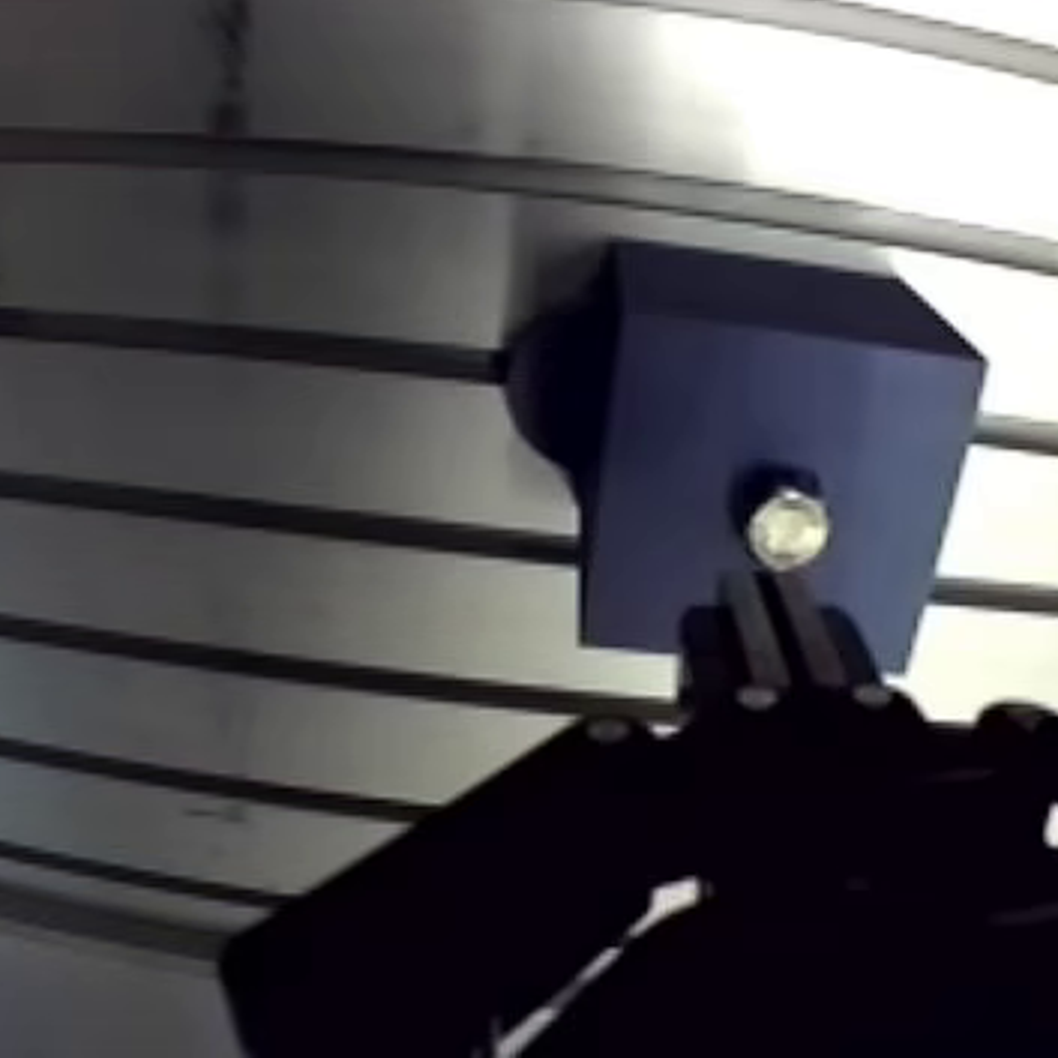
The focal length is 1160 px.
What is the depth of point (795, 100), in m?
0.262
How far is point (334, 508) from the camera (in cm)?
31.3
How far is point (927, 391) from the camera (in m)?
0.220
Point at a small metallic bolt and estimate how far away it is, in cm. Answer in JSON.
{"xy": [792, 520], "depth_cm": 22.1}
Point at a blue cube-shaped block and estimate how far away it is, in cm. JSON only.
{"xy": [792, 367], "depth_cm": 21.9}
